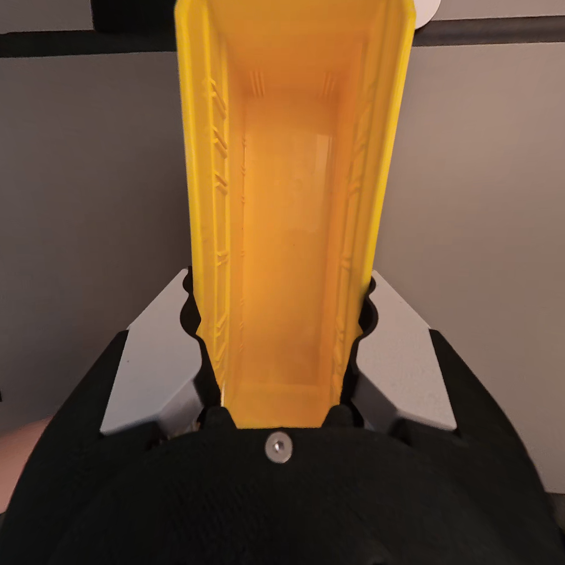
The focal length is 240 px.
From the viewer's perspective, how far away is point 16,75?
0.30 meters

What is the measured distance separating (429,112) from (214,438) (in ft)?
1.22

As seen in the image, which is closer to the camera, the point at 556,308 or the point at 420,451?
the point at 420,451

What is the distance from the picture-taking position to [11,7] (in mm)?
283

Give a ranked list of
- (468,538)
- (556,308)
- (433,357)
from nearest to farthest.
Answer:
(468,538)
(433,357)
(556,308)

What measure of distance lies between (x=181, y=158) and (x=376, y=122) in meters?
0.27

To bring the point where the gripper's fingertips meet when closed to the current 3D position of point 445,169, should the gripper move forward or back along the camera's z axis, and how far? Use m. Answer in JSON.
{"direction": "forward", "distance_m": 0.131}

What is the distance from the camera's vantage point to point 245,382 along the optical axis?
23.2 centimetres

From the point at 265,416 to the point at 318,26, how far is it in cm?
27.4

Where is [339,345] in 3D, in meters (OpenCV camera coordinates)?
(0.042, 0.045, 0.172)

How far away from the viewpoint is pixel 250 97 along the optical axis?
0.18 m

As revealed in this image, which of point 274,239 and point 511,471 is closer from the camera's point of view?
point 511,471

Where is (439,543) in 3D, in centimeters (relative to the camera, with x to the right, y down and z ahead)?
(2.5, 4.2, 3.8)

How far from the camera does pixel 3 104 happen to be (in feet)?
1.00

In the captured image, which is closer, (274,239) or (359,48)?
(359,48)

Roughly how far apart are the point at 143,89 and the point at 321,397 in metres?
0.41

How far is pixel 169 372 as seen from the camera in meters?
0.07

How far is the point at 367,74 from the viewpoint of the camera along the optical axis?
0.438ft

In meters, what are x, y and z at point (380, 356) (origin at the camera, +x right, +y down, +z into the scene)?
(0.031, 0.023, 0.075)

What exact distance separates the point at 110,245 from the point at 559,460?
712 mm

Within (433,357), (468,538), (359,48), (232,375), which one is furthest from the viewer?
(232,375)

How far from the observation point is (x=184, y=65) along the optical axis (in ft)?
0.36

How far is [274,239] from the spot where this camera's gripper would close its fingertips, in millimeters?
61

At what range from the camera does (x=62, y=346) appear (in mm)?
367

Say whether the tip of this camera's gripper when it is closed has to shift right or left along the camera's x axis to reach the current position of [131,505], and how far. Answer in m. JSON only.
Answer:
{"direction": "left", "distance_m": 0.025}

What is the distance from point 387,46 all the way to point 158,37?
0.31 metres

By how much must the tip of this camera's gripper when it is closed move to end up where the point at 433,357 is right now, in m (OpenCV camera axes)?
(0.049, 0.037, -0.079)
